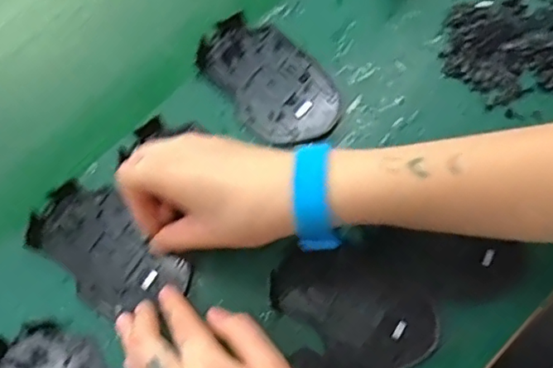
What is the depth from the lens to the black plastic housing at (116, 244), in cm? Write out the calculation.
Edge pixels: (66, 180), (185, 293)
Physical size parallel to the image plane: about 11.4 cm
Apparent size = sqrt((185 - 66)^2 + (293 - 180)^2) = 164 px
Focal length: about 560 px
Distance from the camera = focal length * physical size / apparent size = 560 * 11.4 / 164 = 38.9 cm
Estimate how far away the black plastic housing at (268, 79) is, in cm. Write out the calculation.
Edge pixels: (218, 22), (321, 138)
Physical size parallel to the image plane: about 11.7 cm
Apparent size = sqrt((321 - 218)^2 + (138 - 22)^2) = 155 px
Distance from the camera = focal length * physical size / apparent size = 560 * 11.7 / 155 = 42.3 cm
